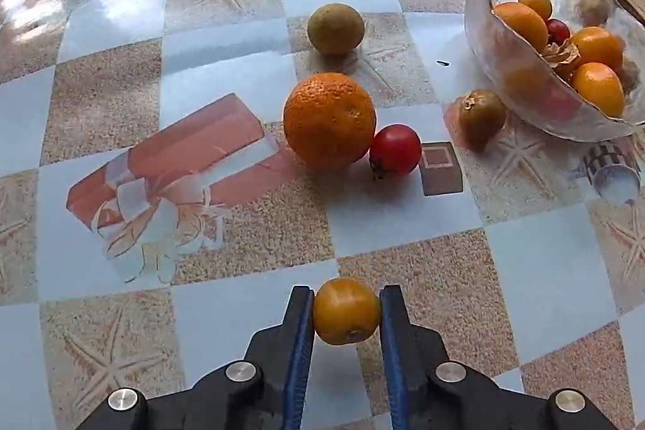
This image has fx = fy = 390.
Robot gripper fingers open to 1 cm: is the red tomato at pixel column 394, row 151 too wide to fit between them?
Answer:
yes
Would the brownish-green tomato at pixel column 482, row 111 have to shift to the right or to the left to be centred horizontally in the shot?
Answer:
left
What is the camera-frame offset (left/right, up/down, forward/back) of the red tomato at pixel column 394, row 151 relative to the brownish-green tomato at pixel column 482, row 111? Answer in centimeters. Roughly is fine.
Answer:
left: 4 cm / down: 2 cm / back: 1 cm
